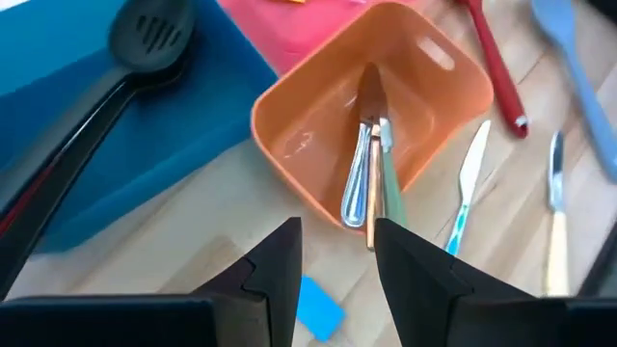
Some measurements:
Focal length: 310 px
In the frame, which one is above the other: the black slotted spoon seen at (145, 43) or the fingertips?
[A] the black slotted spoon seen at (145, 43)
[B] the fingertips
[A] the black slotted spoon seen at (145, 43)
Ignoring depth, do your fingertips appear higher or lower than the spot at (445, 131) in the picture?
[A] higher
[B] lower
[B] lower
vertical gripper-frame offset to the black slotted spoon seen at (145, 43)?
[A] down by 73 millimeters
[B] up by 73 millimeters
[B] up by 73 millimeters
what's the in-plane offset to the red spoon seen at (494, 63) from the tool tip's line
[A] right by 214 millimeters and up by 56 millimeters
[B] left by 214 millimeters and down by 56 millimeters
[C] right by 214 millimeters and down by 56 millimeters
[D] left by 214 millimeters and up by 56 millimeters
[A] right by 214 millimeters and up by 56 millimeters
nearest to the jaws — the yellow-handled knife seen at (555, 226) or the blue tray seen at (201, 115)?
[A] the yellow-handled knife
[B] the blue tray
[B] the blue tray
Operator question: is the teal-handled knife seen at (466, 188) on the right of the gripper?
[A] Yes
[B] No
[A] Yes
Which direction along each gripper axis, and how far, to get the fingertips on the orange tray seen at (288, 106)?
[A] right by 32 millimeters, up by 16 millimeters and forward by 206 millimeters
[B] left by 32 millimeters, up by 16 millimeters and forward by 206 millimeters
[B] left by 32 millimeters, up by 16 millimeters and forward by 206 millimeters
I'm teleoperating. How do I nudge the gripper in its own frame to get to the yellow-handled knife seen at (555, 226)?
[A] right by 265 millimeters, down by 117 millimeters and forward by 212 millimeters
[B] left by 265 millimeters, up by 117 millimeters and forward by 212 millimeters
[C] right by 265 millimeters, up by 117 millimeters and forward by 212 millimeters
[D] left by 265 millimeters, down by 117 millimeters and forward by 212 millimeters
[A] right by 265 millimeters, down by 117 millimeters and forward by 212 millimeters
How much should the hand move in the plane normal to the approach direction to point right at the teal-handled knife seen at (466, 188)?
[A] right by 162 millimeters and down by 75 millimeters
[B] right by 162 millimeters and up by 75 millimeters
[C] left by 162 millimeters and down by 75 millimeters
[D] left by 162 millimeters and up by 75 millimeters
[A] right by 162 millimeters and down by 75 millimeters
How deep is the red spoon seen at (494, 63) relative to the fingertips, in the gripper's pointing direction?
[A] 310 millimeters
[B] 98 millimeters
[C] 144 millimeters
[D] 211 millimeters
[A] 310 millimeters
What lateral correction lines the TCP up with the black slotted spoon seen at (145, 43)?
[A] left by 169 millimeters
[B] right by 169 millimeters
[A] left by 169 millimeters
